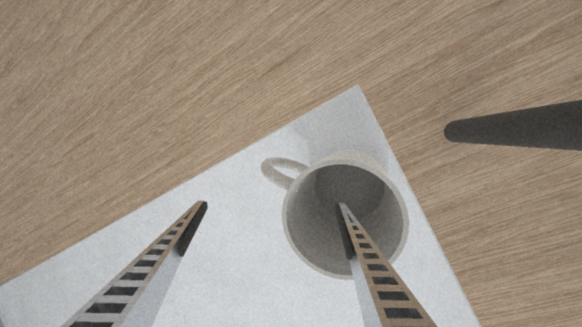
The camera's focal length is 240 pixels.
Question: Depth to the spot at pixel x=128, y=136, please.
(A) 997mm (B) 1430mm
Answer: B

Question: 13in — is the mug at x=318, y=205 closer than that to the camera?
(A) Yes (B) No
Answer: A

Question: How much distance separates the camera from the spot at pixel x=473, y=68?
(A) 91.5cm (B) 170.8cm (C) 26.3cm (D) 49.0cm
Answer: A

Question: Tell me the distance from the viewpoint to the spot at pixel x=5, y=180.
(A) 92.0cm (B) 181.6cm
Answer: B

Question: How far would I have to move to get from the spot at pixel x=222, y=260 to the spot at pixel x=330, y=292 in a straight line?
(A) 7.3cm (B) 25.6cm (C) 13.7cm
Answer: C

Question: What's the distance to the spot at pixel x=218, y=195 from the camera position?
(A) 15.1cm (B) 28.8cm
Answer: B

